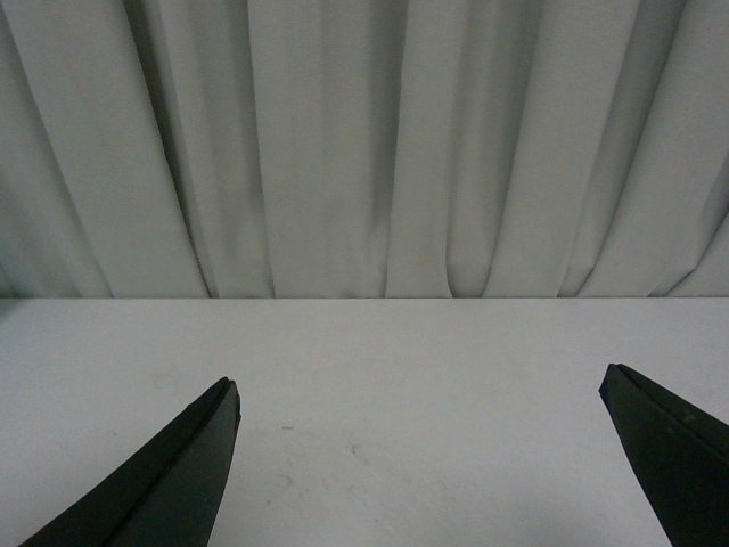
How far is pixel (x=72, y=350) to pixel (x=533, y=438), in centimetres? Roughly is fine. 51 centimetres
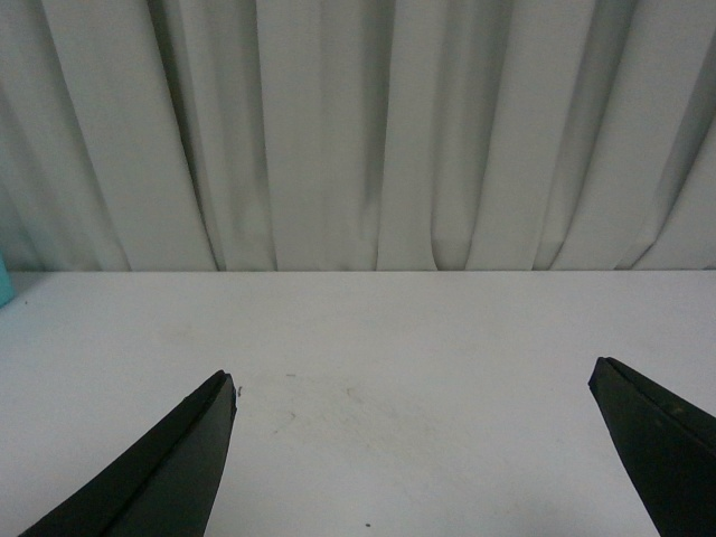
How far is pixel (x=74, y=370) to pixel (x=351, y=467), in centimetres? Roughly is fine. 32 centimetres
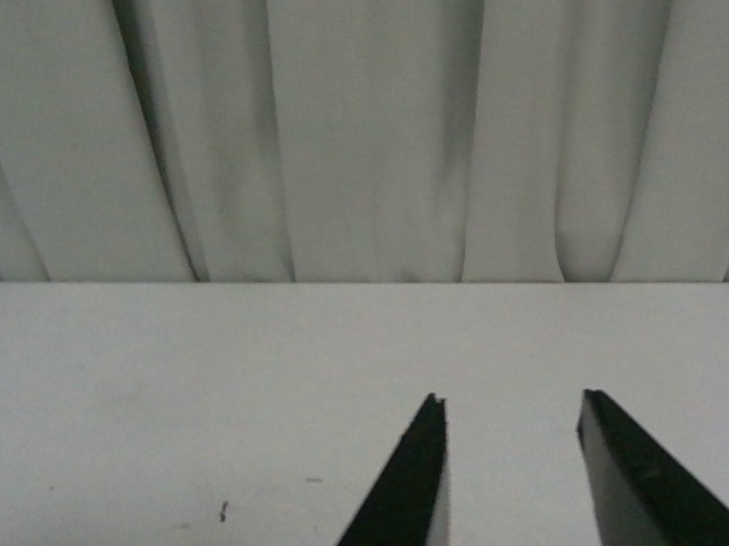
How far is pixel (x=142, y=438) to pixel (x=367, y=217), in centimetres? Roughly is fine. 23 centimetres
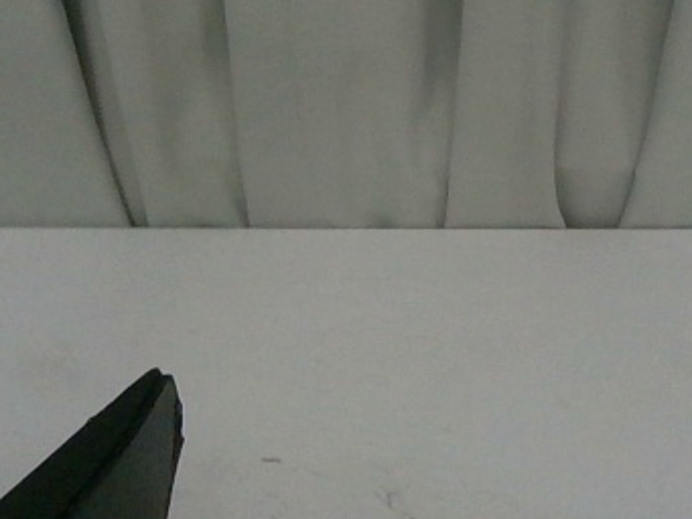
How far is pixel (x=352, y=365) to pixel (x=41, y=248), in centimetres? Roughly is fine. 26 centimetres
